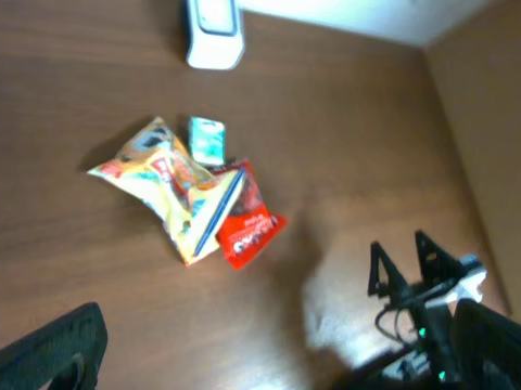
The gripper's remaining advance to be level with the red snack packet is 39 cm.
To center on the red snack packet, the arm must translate left.
